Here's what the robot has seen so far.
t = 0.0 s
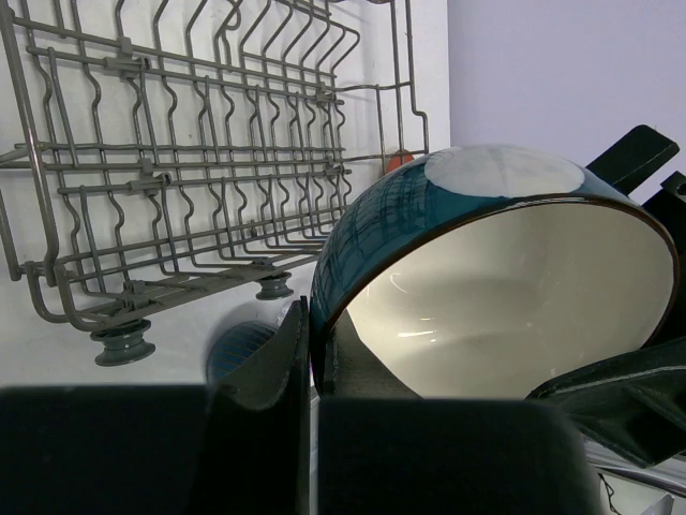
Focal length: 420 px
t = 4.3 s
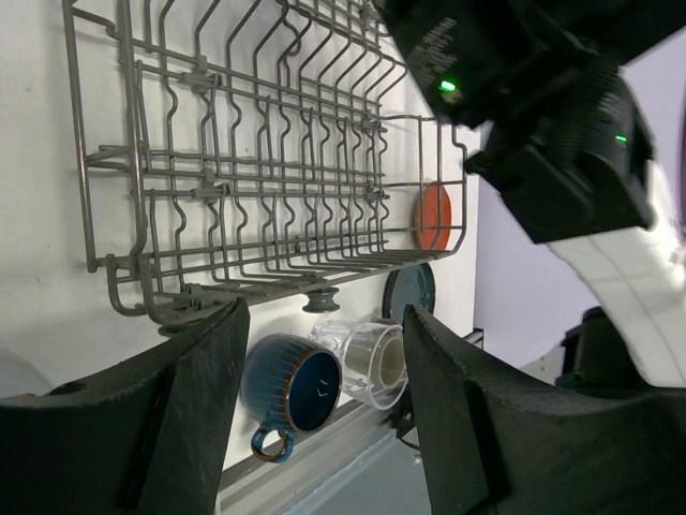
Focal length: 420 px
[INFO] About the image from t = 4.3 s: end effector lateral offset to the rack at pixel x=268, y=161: Left: 6.3 centimeters
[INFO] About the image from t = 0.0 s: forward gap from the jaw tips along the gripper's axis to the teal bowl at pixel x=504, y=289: 1.9 centimeters
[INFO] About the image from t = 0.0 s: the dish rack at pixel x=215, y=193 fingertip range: 25.0 centimeters
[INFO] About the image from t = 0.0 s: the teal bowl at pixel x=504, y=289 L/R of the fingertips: Right
